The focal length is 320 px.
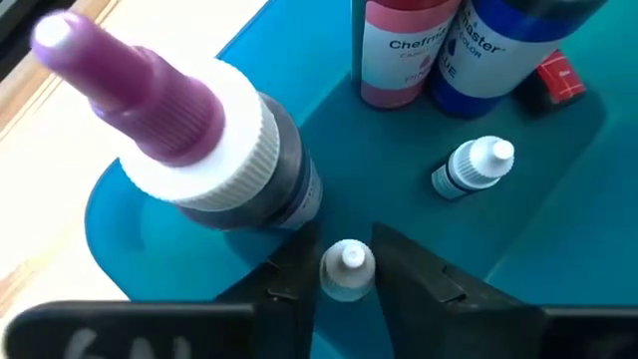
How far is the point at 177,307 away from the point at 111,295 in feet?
0.48

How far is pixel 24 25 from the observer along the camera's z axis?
174mm

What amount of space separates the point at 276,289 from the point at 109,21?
0.19 meters

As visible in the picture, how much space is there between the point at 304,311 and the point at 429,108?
0.384 ft

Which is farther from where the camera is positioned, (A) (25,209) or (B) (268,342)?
(A) (25,209)

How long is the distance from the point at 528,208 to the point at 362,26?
0.10 m

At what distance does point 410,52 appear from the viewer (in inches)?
4.14

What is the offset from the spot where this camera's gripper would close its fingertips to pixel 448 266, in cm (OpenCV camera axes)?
(1.9, 0.0, -3.5)

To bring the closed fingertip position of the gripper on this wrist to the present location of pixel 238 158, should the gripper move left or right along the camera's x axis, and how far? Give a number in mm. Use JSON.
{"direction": "left", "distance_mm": 25}

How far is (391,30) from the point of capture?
9.6 centimetres

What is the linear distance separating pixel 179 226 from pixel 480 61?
141 mm

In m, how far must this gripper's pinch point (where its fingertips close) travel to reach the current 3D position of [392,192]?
0.04

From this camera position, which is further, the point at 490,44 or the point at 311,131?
the point at 311,131

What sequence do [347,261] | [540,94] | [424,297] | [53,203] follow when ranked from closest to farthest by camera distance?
[424,297] → [347,261] → [540,94] → [53,203]

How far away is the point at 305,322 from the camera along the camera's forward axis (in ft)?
0.23

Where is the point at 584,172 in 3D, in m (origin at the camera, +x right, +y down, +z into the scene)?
(0.114, -0.005, 0.139)

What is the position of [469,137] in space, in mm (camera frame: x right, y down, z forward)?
(67, -21, 147)

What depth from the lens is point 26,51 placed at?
0.18 m

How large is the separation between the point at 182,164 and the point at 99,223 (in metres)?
0.13

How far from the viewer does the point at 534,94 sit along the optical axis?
139 millimetres

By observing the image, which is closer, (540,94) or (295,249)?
(295,249)

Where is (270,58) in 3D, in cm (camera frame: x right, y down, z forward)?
(-2.6, -6.3, 16.2)

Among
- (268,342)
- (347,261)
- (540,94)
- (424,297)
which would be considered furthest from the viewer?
(540,94)

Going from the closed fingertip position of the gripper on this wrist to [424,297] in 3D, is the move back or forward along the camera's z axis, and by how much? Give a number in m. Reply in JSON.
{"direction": "back", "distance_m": 0.043}

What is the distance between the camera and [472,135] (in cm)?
14.7

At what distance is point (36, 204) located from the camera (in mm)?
160

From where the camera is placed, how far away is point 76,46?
0.120 feet
